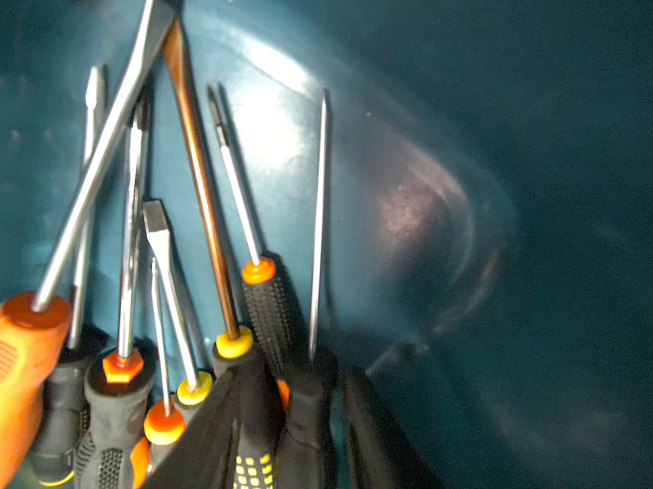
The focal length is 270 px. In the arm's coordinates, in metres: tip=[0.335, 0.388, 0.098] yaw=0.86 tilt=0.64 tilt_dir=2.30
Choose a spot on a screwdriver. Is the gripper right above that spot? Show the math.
Screwdriver: at (112, 455)
Where the gripper would land: (291, 393)
Gap right in the image ≈ -0.071 m
Gap up in the image ≈ -0.031 m
Image right, in the arm's axes = (cos(yaw), sin(yaw)) = (cos(0.86), sin(0.86)) = (0.652, 0.758)
Image up, in the arm's axes = (-sin(yaw), cos(yaw)) = (-0.758, 0.652)
Move = gap right × image right + gap up × image up = -0.071 × (0.652, 0.758) + (-0.031) × (-0.758, 0.652) = (-0.023, -0.074) m
Target = tip + move = (0.335, 0.388) + (-0.023, -0.074) = (0.312, 0.314) m
Distance to move = √((-0.023)² + (-0.074)²) = 0.077 m
Lined up (within 0.02 m)? 0.077 ≥ 0.02, so no
